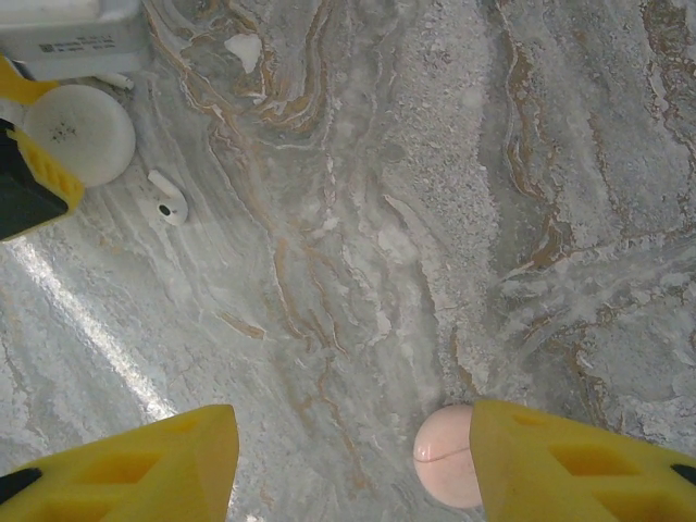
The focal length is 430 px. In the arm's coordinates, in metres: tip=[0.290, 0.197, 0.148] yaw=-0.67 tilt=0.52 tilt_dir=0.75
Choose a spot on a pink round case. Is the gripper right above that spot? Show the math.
Pink round case: at (446, 457)
Where the gripper would land: (331, 347)
Gap right in the image: about 0.055 m
Gap up in the image: about -0.053 m
Image right, in the arm's axes = (cos(yaw), sin(yaw)) = (cos(-0.67), sin(-0.67)) = (0.784, -0.621)
Image up, in the arm's axes = (-sin(yaw), cos(yaw)) = (0.621, 0.784)
Move = gap right * image right + gap up * image up = 0.055 * (0.784, -0.621) + (-0.053) * (0.621, 0.784) = (0.010, -0.076) m
Goal = tip + move = (0.290, 0.197) + (0.010, -0.076) = (0.300, 0.121) m
Length of the move = sqrt(0.010^2 + (-0.076)^2) = 0.077 m
Lined up (within 0.02 m)? 0.077 >= 0.02, so no
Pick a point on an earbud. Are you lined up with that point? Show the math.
Earbud: at (174, 203)
Where the gripper would land: (331, 347)
Gap right in the image: about -0.078 m
Gap up in the image: about 0.075 m
Image right, in the arm's axes = (cos(yaw), sin(yaw)) = (cos(-0.67), sin(-0.67)) = (0.784, -0.621)
Image up, in the arm's axes = (-sin(yaw), cos(yaw)) = (0.621, 0.784)
Move = gap right * image right + gap up * image up = -0.078 * (0.784, -0.621) + 0.075 * (0.621, 0.784) = (-0.015, 0.107) m
Goal = tip + move = (0.290, 0.197) + (-0.015, 0.107) = (0.275, 0.304) m
Length of the move = sqrt((-0.015)^2 + 0.107^2) = 0.108 m
Lined up (within 0.02 m)? 0.108 >= 0.02, so no
